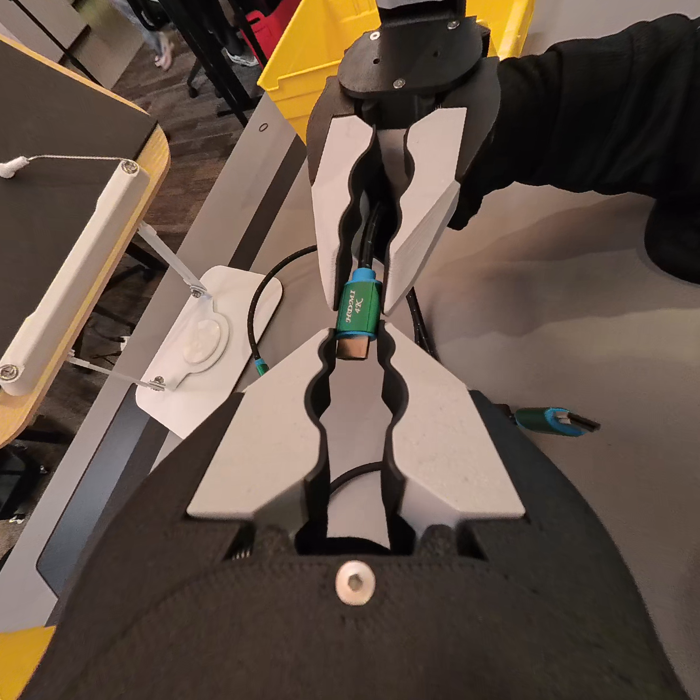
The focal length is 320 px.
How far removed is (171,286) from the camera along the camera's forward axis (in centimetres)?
52.0

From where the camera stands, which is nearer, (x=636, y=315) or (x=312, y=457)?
(x=312, y=457)

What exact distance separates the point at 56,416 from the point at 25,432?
0.285m

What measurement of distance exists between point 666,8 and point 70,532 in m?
0.900

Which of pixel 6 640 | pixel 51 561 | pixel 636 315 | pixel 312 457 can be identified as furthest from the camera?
pixel 51 561

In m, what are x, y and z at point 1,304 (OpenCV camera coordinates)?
(-0.265, -0.034, 0.252)

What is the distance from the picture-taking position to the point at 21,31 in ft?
10.924

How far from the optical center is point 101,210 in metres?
0.271

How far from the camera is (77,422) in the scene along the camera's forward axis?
1.671m

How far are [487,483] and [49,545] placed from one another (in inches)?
22.92

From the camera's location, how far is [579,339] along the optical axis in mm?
251

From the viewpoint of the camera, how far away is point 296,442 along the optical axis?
0.254 ft

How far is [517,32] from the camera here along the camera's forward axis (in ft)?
1.134

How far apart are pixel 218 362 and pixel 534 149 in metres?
0.377

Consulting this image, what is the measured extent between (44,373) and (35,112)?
8.82 inches

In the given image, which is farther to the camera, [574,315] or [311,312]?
[311,312]

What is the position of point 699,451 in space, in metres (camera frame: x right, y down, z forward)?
(0.226, 0.066, 0.197)

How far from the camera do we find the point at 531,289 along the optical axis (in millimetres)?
283

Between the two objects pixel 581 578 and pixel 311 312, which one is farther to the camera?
pixel 311 312

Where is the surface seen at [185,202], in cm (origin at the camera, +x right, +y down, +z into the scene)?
(-104.3, -93.5, 210.1)

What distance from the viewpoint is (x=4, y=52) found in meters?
0.290

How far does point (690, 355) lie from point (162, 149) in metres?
0.476

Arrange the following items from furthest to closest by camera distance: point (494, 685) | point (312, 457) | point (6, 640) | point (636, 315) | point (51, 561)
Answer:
1. point (51, 561)
2. point (6, 640)
3. point (636, 315)
4. point (312, 457)
5. point (494, 685)
